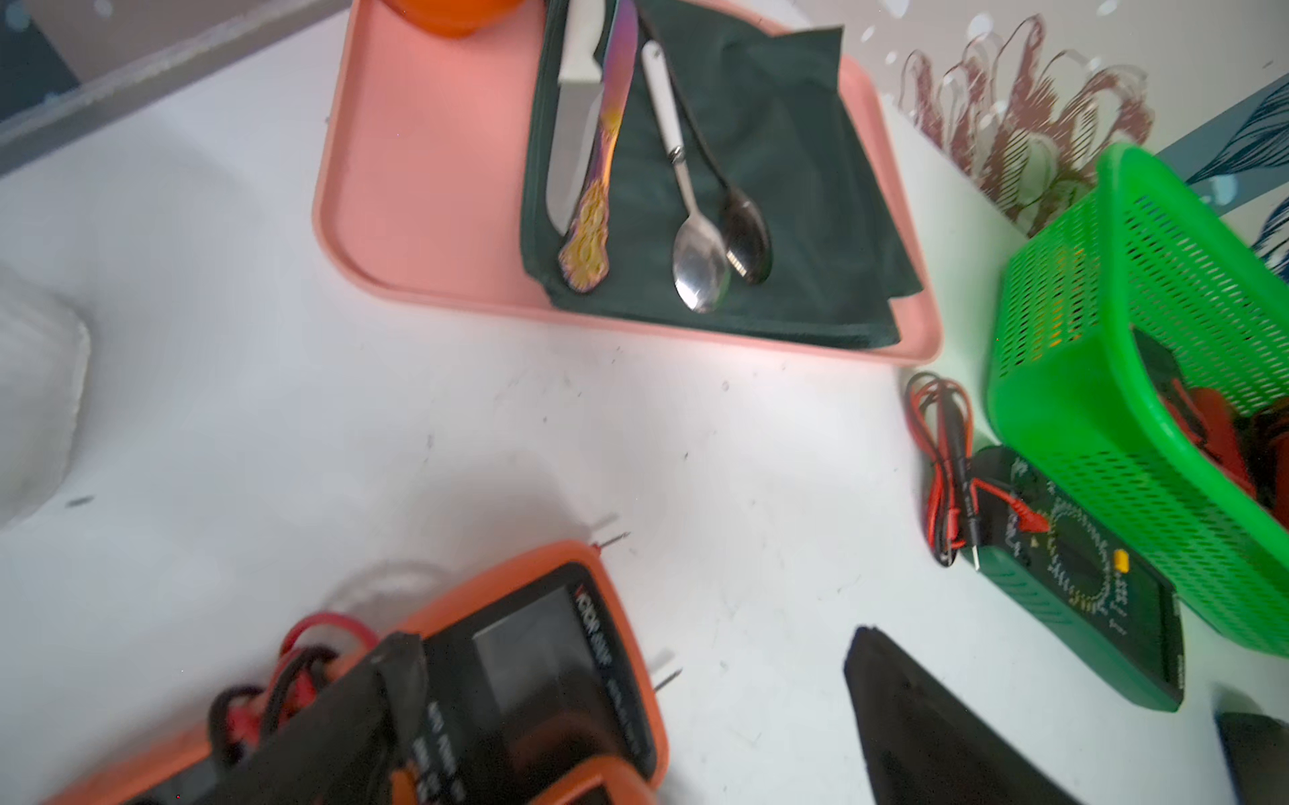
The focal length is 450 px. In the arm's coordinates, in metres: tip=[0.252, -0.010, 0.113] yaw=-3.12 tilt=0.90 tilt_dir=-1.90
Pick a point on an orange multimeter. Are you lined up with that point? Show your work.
Orange multimeter: pixel (551, 655)
Spot straight below the gripper: (566, 621)
Offset right in the image ≈ -0.004 m
Offset up in the image ≈ -0.009 m
Image right, in the arm's axes = (cos(yaw), sin(yaw)) = (cos(-3.12), sin(-3.12)) = (-1.000, -0.022)
Image up, in the arm's axes = (-sin(yaw), cos(yaw)) = (0.022, -1.000)
Move = offset right × image right + offset up × image up = -0.004 × (-1.000, -0.022) + (-0.009) × (0.022, -1.000) = (0.004, 0.009) m
Goal = tip + move = (0.252, -0.010) + (0.004, 0.009) = (0.256, -0.001) m
Distance to move = √(0.004² + 0.009²) = 0.010 m
Lined up (within 0.02 m)? 0.010 < 0.02, so yes
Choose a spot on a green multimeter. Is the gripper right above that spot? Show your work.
Green multimeter: pixel (1075, 592)
Spot straight below the gripper: (566, 621)
Offset right in the image ≈ 0.313 m
Offset up in the image ≈ 0.002 m
Image right, in the arm's axes = (cos(yaw), sin(yaw)) = (cos(-3.12), sin(-3.12)) = (-1.000, -0.022)
Image up, in the arm's axes = (-sin(yaw), cos(yaw)) = (0.022, -1.000)
Move = offset right × image right + offset up × image up = 0.313 × (-1.000, -0.022) + 0.002 × (0.022, -1.000) = (-0.313, -0.009) m
Goal = tip + move = (0.252, -0.010) + (-0.313, -0.009) = (-0.061, -0.019) m
Distance to move = √((-0.313)² + (-0.009)²) = 0.313 m
Lined up (within 0.02 m)? 0.313 ≥ 0.02, so no
